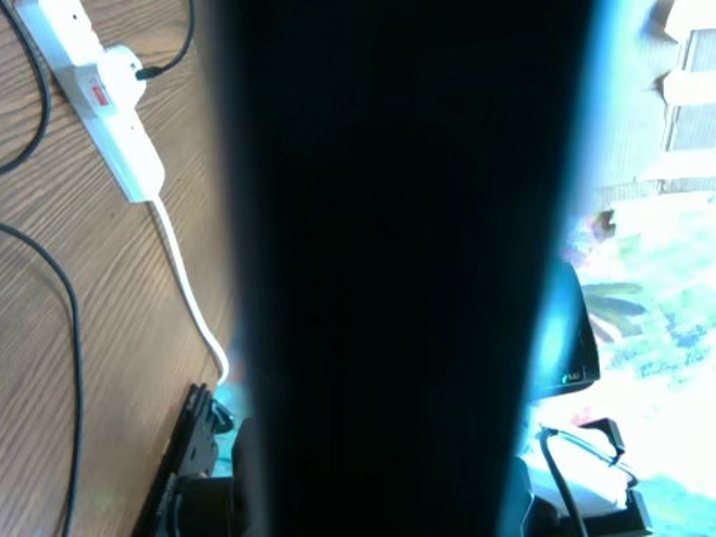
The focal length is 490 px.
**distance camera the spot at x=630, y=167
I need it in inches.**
33.7 inches from the camera.

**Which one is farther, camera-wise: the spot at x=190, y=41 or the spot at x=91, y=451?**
The spot at x=190, y=41 is deeper.

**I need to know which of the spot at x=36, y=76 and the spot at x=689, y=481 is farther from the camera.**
The spot at x=689, y=481 is farther.

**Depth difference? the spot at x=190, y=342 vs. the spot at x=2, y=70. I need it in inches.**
My estimate is 9.8 inches.

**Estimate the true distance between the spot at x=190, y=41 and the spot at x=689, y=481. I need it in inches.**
Looks like 60.1 inches.

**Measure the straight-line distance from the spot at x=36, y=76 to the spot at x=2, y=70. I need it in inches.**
Looks like 1.5 inches.

